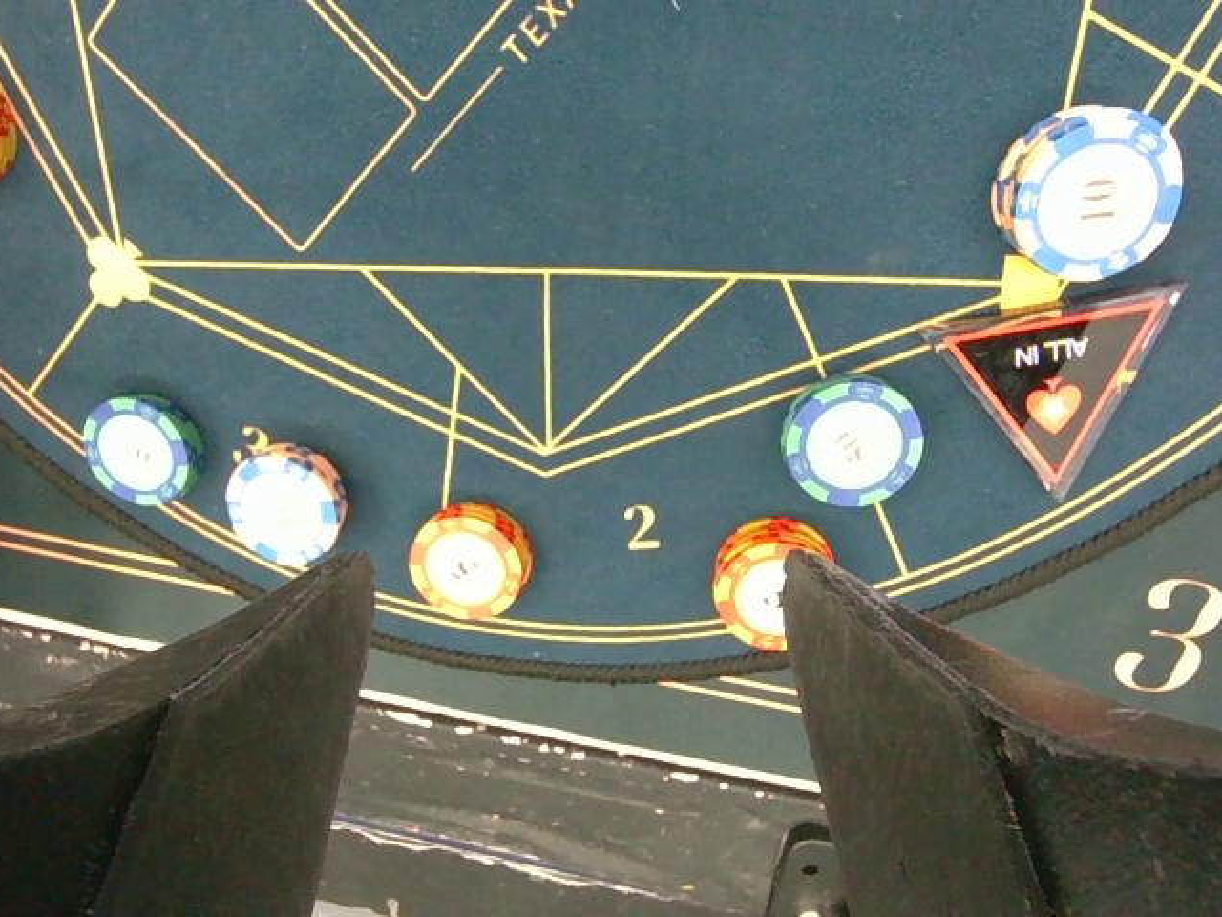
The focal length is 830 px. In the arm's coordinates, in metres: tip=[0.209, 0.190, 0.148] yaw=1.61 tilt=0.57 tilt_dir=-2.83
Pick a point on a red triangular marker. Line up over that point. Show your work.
Red triangular marker: pixel (1047, 362)
Where the gripper would land: (643, 443)
Error right in the image ≈ 0.118 m
Error up in the image ≈ 0.030 m
Image right, in the arm's axes = (cos(yaw), sin(yaw)) = (cos(1.61), sin(1.61)) = (-0.039, 0.999)
Image up, in the arm's axes = (-sin(yaw), cos(yaw)) = (-0.999, -0.039)
Move = error right × image right + error up × image up = 0.118 × (-0.039, 0.999) + 0.030 × (-0.999, -0.039) = (-0.035, 0.117) m
New position = tip + move = (0.209, 0.190) + (-0.035, 0.117) = (0.174, 0.307) m
Length of the move = √((-0.035)² + 0.117²) = 0.122 m
Lined up to begin with (within 0.02 m)? 0.122 ≥ 0.02, so no
